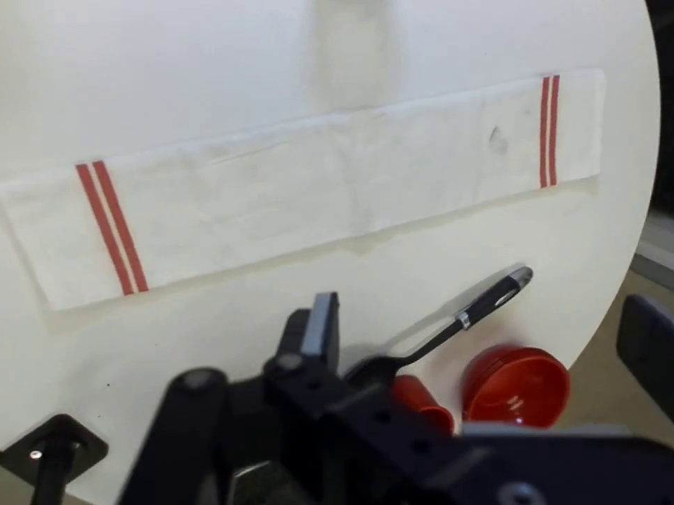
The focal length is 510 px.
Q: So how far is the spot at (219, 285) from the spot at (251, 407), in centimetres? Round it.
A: Around 48 centimetres.
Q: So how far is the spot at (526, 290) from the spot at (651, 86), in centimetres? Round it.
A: Around 31 centimetres.
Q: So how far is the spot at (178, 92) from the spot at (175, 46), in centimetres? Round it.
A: Around 4 centimetres.
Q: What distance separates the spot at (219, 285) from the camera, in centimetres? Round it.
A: 58 centimetres from the camera.
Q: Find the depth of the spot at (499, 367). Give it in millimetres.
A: Close to 681 millimetres.
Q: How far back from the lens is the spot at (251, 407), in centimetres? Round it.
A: 11 centimetres.
